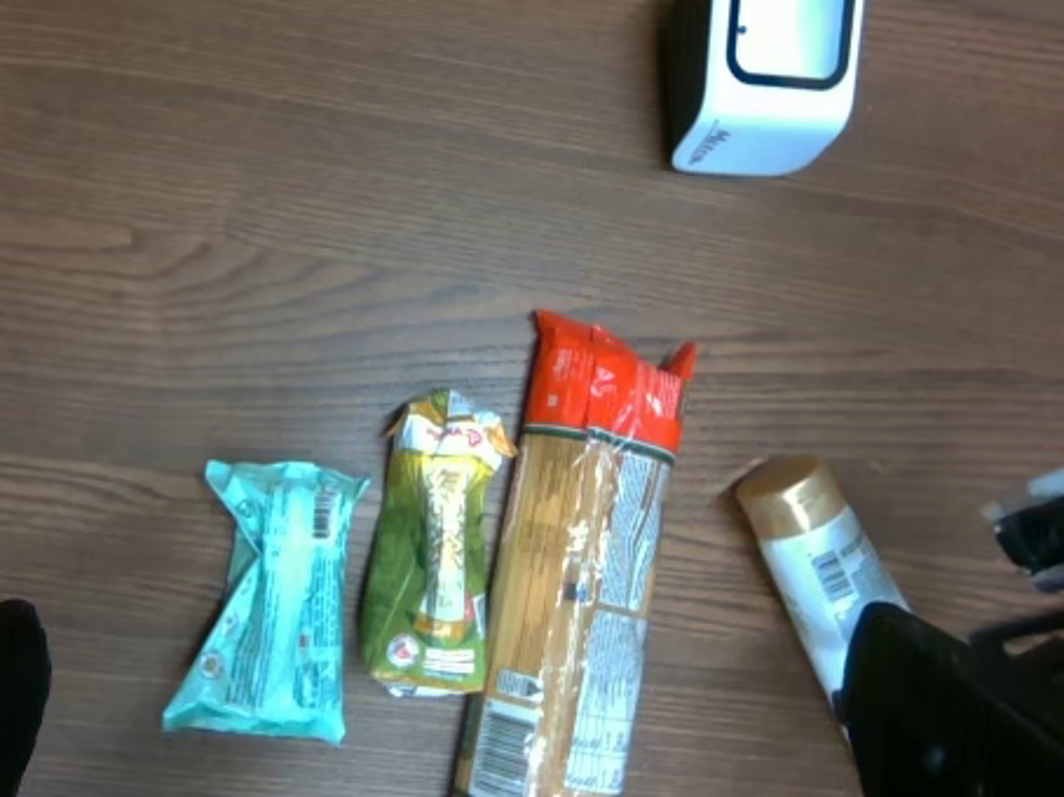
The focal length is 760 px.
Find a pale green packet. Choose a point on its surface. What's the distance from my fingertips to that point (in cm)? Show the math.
Where the fingertips would meet: at (426, 647), depth ≈ 9.5 cm
Pale green packet: at (261, 687), depth ≈ 33.9 cm
Forward = object depth - fingertip depth = 33.9 - 9.5 = 24.4 cm
Right of the fingertips ≈ -7.6 cm
Down from the fingertips ≈ 10.5 cm
Straight-line distance = √(forward² + right² + down²) = √(24.4² + (-7.6)² + 10.5²) = 27.6 cm
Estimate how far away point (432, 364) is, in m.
0.415
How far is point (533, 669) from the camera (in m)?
0.356
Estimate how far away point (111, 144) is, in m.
0.408
